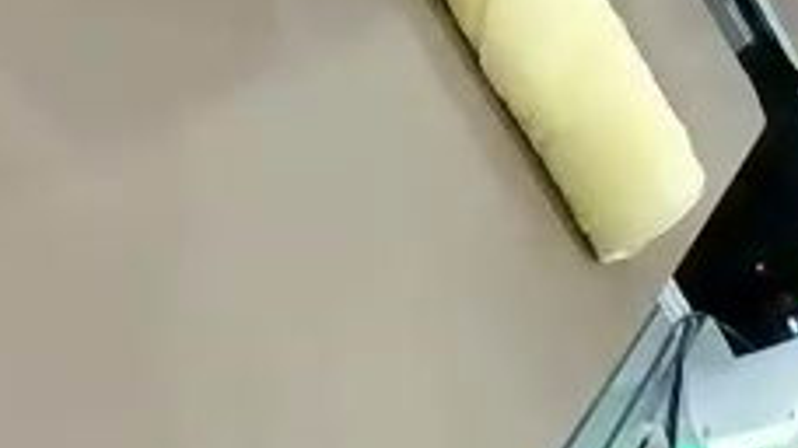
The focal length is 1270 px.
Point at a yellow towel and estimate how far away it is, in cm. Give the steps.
Pixel: (530, 8)
Opposite edges: (508, 105), (627, 32)
Size in pixels = √((627 − 508)² + (105 − 32)²) = 140 px
Real size ≈ 7.8 cm
Depth = focal length × real size ÷ size in pixels = 1270 × 7.8 ÷ 140 = 70.8 cm
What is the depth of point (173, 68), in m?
0.492
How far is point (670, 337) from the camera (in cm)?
114.4
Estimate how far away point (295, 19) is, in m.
0.581
